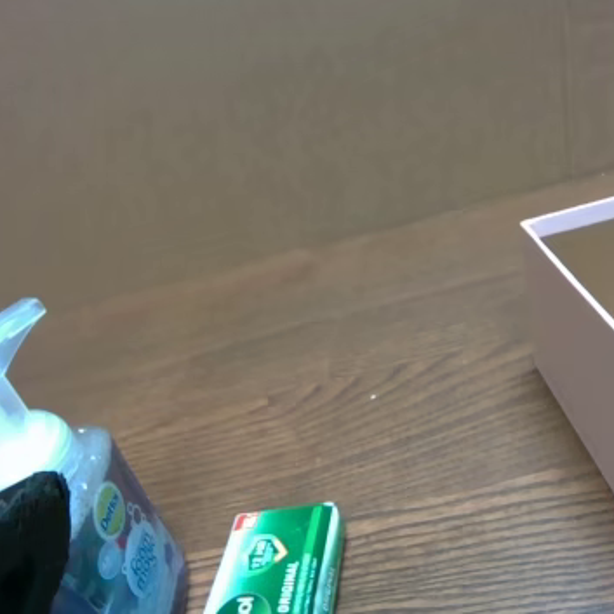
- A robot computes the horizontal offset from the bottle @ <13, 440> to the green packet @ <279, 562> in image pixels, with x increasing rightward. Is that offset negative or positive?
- Positive
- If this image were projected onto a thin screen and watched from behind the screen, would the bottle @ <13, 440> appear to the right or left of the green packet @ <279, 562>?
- Right
